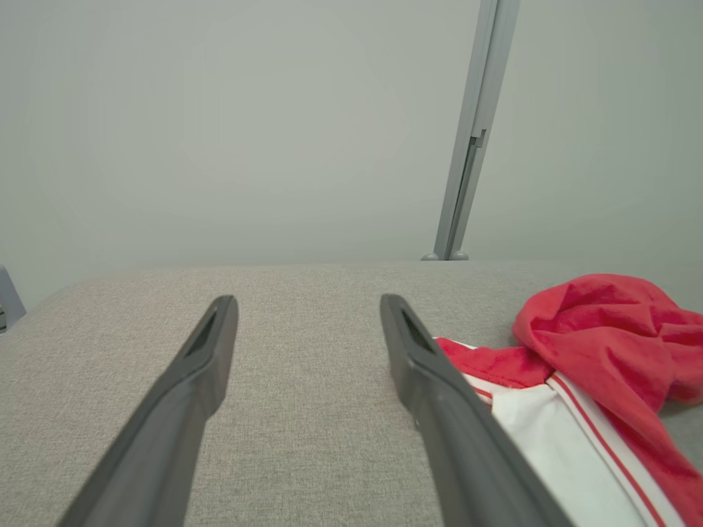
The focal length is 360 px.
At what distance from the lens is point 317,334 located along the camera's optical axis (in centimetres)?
34.0

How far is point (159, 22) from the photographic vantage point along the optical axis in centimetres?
56.3

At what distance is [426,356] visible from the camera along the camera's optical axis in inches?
3.18

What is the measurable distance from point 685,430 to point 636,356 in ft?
0.27

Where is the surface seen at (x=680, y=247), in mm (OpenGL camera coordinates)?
(805, 38, -924)

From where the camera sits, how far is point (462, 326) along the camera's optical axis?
36.3 cm

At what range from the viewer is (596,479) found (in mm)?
218

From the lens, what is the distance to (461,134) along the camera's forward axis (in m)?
0.73

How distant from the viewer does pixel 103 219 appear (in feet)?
2.27

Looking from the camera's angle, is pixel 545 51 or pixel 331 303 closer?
pixel 331 303

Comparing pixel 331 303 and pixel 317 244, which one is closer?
pixel 331 303

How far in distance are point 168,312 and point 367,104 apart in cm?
51.3

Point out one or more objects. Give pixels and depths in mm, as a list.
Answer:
- garment [595,365]: 244 mm

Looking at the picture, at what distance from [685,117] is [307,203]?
2.586 ft

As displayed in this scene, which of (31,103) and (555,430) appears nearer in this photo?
(555,430)

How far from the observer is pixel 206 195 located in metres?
0.70

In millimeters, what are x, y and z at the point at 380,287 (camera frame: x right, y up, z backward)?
(34, -29, -436)

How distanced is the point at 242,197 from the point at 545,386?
2.045 feet
